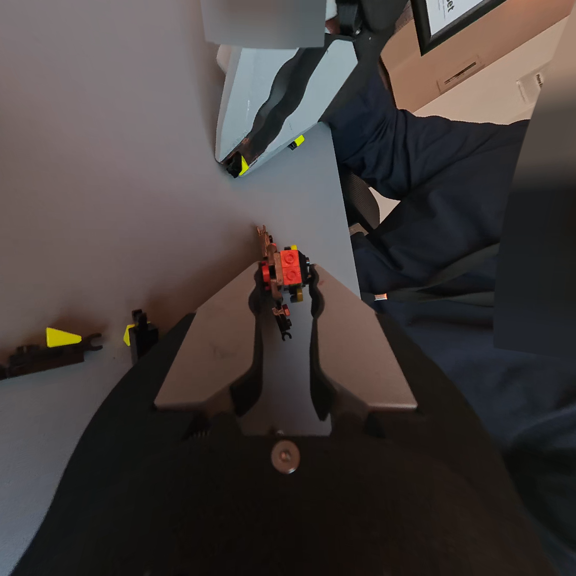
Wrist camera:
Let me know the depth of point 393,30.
I'd estimate 6 inches.
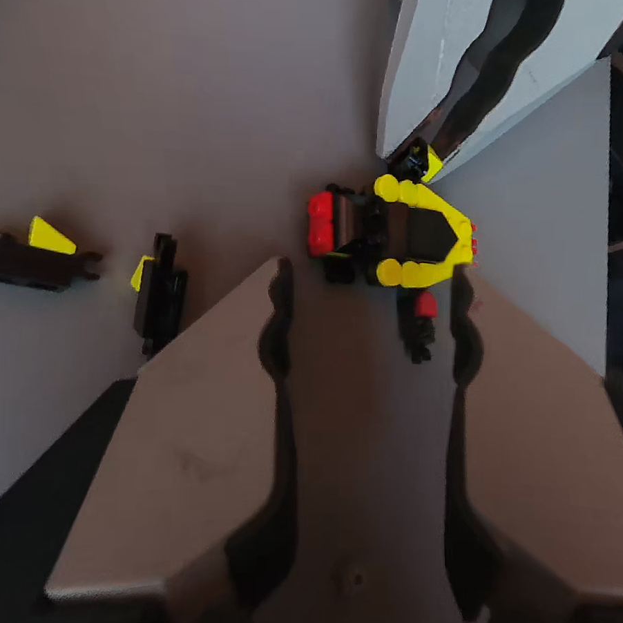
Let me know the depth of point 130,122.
I'd estimate 5 inches.
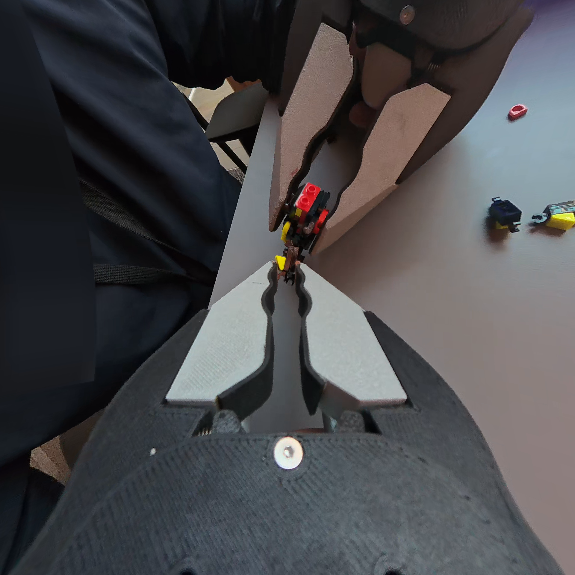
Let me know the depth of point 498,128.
I'd estimate 6 inches.
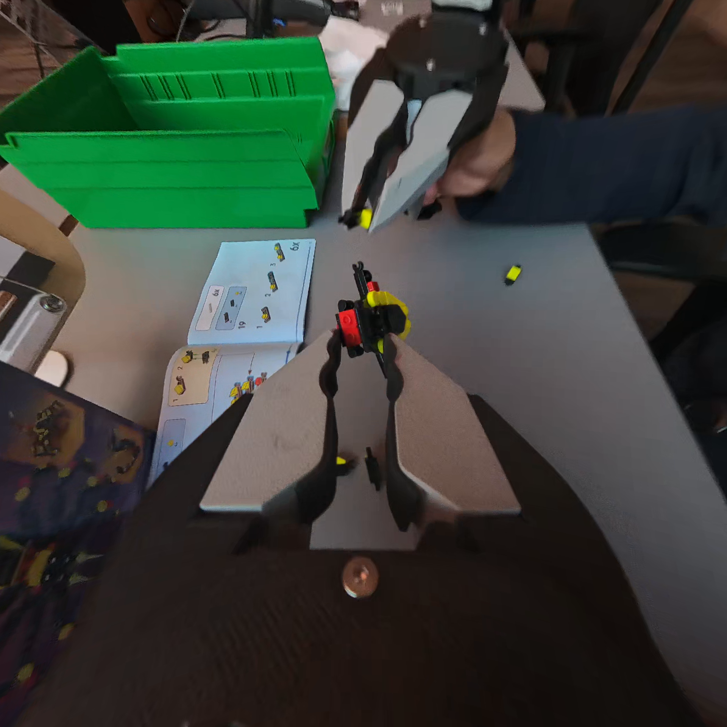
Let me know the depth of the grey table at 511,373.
I'd estimate 10 inches.
